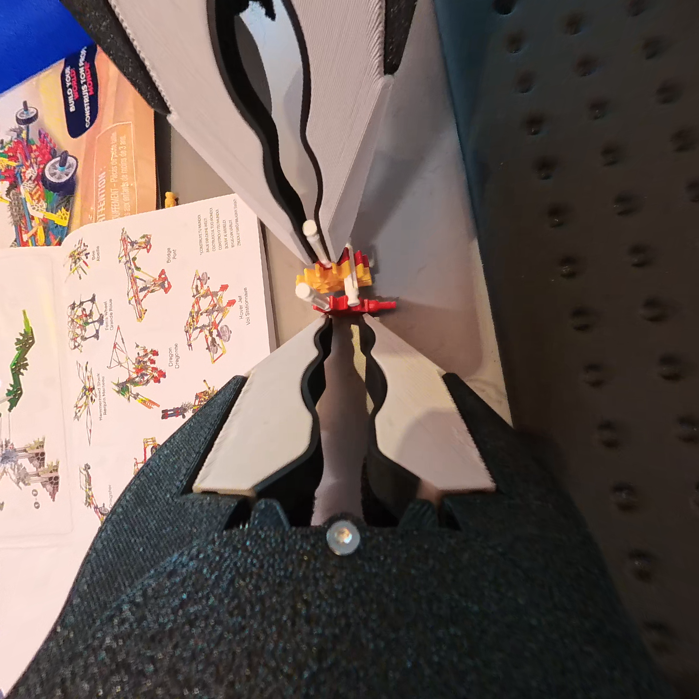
depth check: the spot at pixel (443,304) vs the spot at pixel (543,240), which is farther
Answer in a sentence.
Answer:
The spot at pixel (443,304) is the more distant one.
The spot at pixel (463,372) vs the spot at pixel (390,135), which is nearer the lens? Answer in a sentence.
Answer:
The spot at pixel (463,372) is nearer the lens.
Given the spot at pixel (638,254) and the spot at pixel (46,109), return the one farther from the camera. Answer in a sentence.
Answer:
The spot at pixel (46,109) is farther.
